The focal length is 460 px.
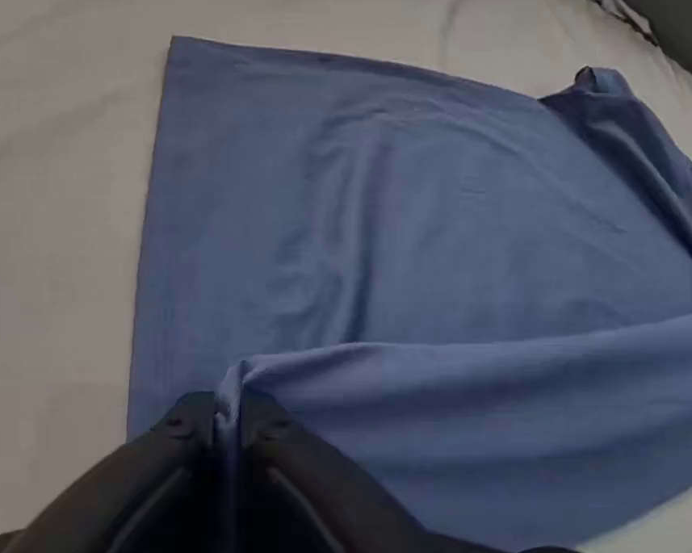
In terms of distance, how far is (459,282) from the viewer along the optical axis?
0.285m

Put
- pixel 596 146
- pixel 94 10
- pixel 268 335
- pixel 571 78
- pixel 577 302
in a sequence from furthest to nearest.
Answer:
pixel 571 78, pixel 596 146, pixel 94 10, pixel 577 302, pixel 268 335

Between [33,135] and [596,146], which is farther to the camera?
[596,146]

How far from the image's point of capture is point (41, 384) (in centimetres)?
17.5

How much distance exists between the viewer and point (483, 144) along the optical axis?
0.391 m

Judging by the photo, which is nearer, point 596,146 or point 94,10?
point 94,10

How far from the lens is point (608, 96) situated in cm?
44.1

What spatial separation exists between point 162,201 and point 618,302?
1.092 feet

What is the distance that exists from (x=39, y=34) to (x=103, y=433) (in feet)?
1.249

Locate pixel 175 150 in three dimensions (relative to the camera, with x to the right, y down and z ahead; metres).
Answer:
(-0.111, -0.083, 0.280)

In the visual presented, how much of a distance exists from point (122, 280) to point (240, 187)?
0.320 ft

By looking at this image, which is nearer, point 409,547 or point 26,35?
point 409,547

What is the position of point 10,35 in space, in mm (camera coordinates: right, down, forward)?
(-315, -228, 312)

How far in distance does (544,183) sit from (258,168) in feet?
0.824

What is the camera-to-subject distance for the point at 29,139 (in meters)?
0.249

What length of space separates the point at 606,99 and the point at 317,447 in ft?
1.674

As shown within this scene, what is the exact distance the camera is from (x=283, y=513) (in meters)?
0.080

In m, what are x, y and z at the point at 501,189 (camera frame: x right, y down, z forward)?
(0.127, -0.065, 0.357)

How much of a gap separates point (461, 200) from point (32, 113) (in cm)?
32.4

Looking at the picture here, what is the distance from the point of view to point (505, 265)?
1.005ft

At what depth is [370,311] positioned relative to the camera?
0.830 ft

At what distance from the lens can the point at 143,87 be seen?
0.312 meters

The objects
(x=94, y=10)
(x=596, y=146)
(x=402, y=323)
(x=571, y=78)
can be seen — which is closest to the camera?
(x=402, y=323)
